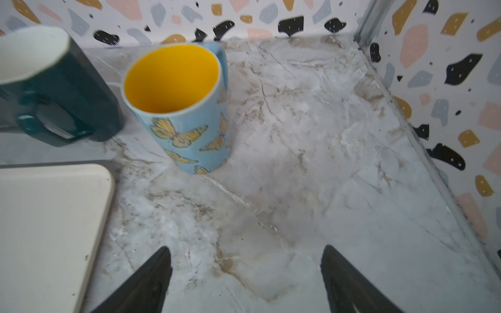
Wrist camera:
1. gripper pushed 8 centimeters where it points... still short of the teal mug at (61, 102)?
yes
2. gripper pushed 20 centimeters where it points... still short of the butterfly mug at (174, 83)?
no
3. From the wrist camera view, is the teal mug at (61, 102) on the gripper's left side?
yes
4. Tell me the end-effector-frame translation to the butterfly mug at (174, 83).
80 millimeters left; 68 millimeters up; 140 millimeters forward
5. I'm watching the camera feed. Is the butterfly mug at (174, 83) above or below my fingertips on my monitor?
above
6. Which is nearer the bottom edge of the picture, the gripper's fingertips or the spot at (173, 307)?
the spot at (173, 307)
